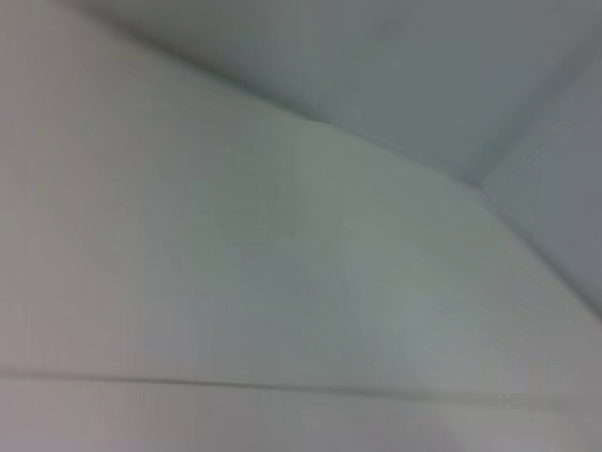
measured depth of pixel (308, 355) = 442 mm
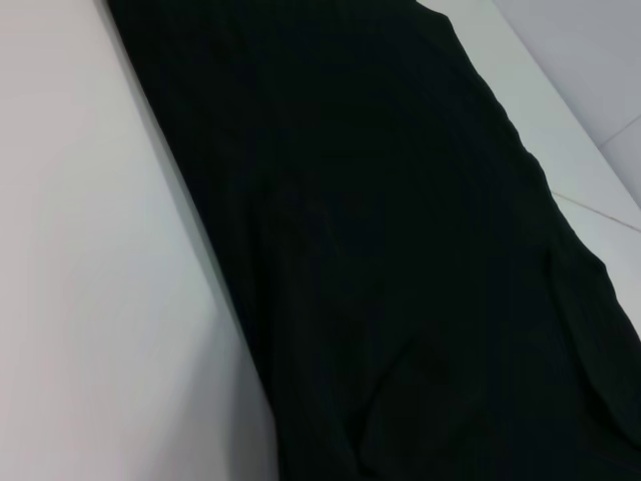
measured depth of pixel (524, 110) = 800 mm
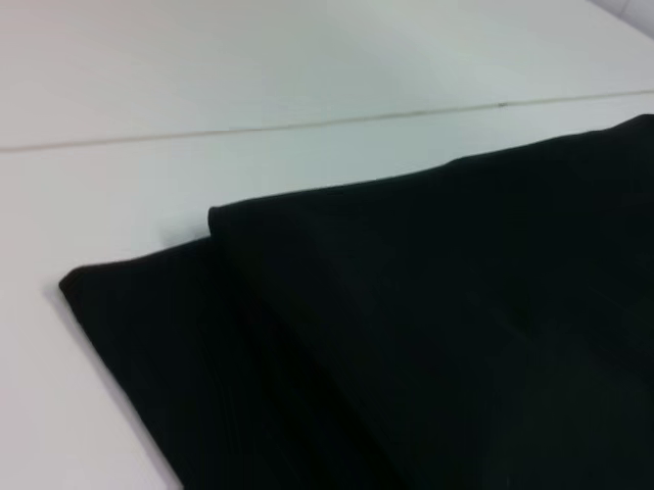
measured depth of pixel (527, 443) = 234 mm
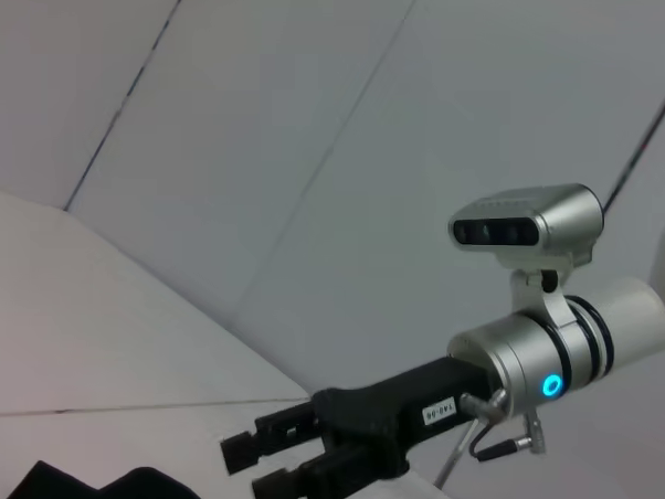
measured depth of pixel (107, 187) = 1140 mm
